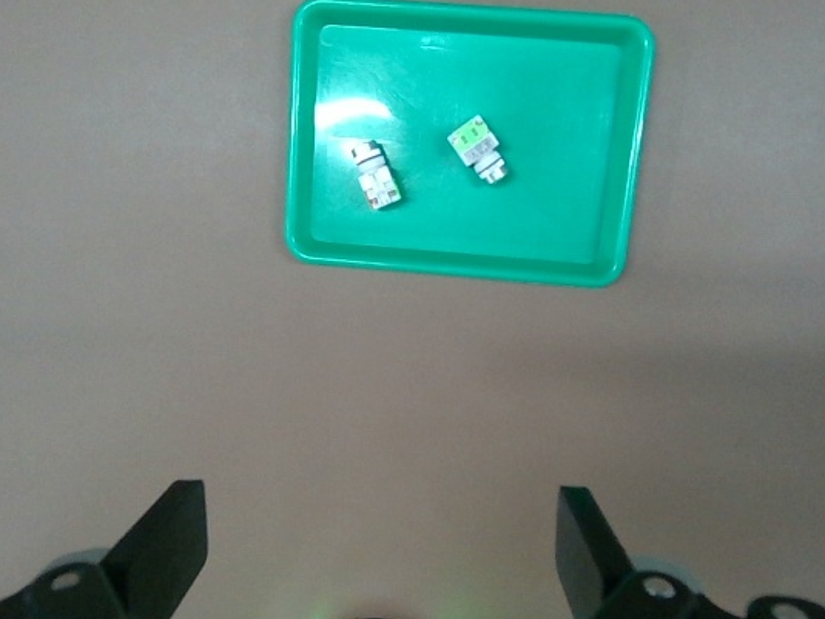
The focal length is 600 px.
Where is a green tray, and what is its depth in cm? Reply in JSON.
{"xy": [395, 73], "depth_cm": 58.4}
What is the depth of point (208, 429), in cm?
66.8
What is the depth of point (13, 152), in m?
0.617
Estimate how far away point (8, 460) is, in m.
0.689
